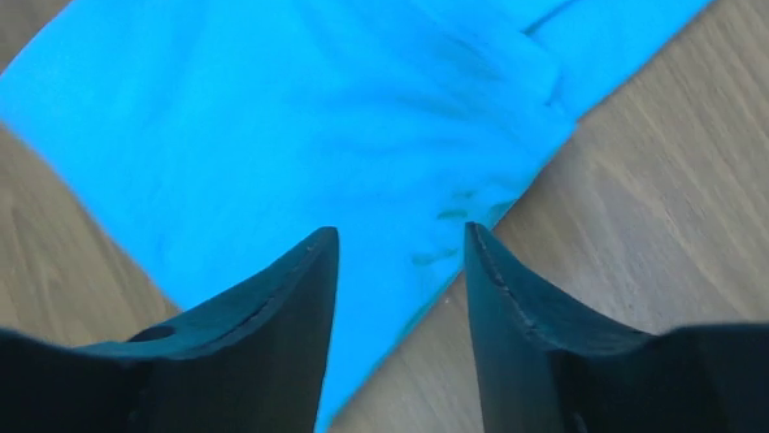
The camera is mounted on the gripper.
pointing line of jaws within 5 centimetres of the cloth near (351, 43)
Answer:
Yes
What distance along the pointing axis separates the jaws from the cloth? A rough figure will do. Don't use digits.
Answer:
Twelve centimetres
